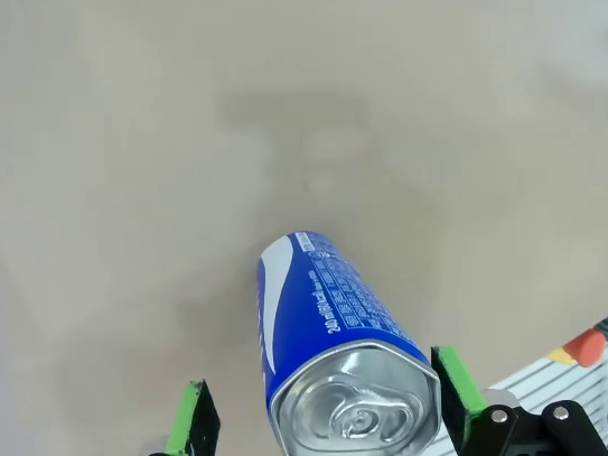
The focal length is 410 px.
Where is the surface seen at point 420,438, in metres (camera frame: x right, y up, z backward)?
(0.035, -0.062, -0.106)

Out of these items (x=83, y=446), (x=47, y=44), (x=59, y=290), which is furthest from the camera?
(x=83, y=446)

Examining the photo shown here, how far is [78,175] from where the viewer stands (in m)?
0.205

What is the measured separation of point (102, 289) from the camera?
22.0 cm

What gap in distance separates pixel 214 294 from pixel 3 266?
142 millimetres

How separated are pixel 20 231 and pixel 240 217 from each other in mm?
139

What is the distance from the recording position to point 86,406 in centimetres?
23.4

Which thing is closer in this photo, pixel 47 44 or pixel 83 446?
pixel 47 44

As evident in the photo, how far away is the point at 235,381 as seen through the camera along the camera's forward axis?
9.47 inches

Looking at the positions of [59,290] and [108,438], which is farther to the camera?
[108,438]

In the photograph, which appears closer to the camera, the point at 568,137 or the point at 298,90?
the point at 298,90

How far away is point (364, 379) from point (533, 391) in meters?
0.452

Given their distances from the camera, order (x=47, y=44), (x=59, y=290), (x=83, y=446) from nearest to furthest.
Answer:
(x=47, y=44) → (x=59, y=290) → (x=83, y=446)

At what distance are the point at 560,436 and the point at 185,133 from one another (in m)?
0.208

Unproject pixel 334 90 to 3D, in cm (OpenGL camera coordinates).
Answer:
(1.6, 7.5, -21.1)

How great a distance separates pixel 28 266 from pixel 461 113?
278 mm

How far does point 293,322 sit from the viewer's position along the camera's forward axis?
120mm

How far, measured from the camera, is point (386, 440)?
0.339ft

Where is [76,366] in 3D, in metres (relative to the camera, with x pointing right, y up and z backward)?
(-0.150, -0.090, -0.228)

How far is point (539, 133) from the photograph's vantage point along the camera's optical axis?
0.748 ft

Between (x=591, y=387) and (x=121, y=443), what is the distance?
57.4 cm

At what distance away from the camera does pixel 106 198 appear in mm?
209

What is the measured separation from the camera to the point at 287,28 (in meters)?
0.201
